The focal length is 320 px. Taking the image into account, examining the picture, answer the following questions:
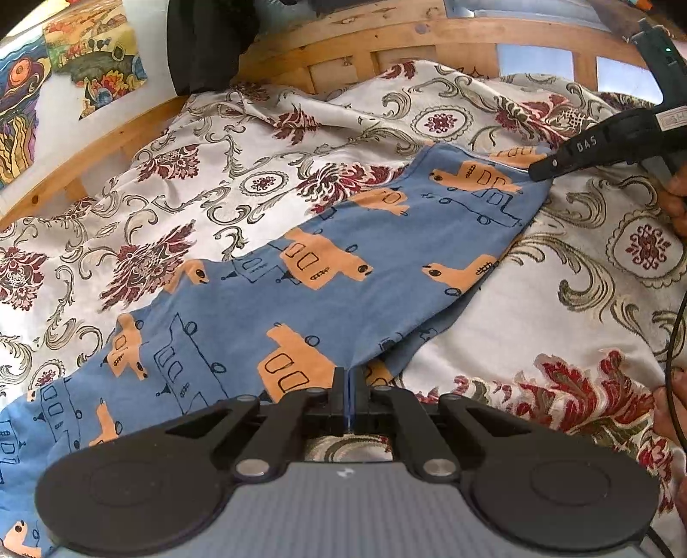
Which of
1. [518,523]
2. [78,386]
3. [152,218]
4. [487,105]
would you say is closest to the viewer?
[518,523]

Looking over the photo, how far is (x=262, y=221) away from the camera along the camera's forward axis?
35.0 cm

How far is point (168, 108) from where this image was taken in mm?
680

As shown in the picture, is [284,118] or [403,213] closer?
[403,213]

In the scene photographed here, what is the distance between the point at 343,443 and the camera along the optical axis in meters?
0.151

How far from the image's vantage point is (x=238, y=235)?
0.354 meters

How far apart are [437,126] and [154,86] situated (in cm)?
85.4

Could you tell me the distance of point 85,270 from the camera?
0.380 m

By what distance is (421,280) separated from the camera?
8.82 inches

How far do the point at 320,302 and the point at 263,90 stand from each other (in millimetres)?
730

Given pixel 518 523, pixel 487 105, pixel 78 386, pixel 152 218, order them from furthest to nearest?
pixel 152 218, pixel 487 105, pixel 78 386, pixel 518 523

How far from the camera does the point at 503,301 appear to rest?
19.5cm

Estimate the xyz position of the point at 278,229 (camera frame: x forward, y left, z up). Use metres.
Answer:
(0.326, 0.071, 0.072)

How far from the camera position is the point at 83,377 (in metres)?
0.220

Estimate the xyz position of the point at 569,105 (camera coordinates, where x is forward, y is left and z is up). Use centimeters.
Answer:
(26.6, -27.3, 23.6)

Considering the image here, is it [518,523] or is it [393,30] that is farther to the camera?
[393,30]

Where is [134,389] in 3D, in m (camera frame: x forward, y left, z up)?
(0.198, 0.162, -0.069)

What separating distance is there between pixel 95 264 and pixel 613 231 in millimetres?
662

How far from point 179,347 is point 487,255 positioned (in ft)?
0.795

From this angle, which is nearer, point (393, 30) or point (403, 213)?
point (403, 213)

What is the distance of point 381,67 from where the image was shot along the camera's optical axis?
1.874 feet

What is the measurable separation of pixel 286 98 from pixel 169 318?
51.9 centimetres

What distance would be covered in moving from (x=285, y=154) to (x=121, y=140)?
538 mm
